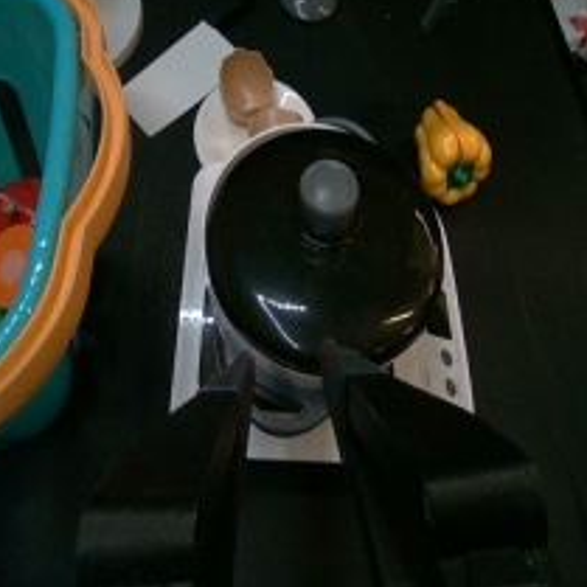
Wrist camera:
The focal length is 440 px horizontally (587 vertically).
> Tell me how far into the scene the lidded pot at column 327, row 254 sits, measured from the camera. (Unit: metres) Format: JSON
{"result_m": 0.200}
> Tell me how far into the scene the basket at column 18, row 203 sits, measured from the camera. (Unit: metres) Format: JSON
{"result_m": 0.250}
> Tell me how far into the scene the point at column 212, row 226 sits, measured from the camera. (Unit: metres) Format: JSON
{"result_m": 0.210}
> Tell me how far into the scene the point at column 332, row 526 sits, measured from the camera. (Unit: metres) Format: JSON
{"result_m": 0.259}
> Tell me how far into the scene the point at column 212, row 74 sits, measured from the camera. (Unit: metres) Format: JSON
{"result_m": 0.392}
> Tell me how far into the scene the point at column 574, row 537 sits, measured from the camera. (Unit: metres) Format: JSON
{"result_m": 0.276}
